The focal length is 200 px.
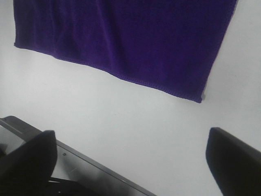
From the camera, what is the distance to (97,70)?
0.288 m

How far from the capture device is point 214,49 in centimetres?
21.1

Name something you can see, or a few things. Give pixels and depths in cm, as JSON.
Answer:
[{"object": "towel", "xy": [122, 37], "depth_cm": 25.7}]

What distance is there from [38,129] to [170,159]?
0.247 metres

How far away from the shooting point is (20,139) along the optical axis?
373 mm

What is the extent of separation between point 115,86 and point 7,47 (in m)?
0.229

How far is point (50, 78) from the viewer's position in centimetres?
33.4

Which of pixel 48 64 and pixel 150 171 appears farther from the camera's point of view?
pixel 48 64

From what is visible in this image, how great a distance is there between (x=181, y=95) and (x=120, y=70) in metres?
0.086

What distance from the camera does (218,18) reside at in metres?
0.204

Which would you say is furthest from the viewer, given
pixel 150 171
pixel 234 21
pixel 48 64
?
pixel 48 64

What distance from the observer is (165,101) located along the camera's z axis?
0.813 ft

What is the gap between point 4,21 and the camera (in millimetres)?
355

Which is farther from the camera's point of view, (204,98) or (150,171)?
(150,171)

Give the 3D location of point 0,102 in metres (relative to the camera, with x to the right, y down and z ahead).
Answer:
(-0.261, 0.023, 0.413)

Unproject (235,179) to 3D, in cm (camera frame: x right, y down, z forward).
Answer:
(4.8, 4.0, 9.3)

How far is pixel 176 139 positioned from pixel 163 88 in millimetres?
65

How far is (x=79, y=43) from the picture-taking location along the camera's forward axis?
0.960 feet
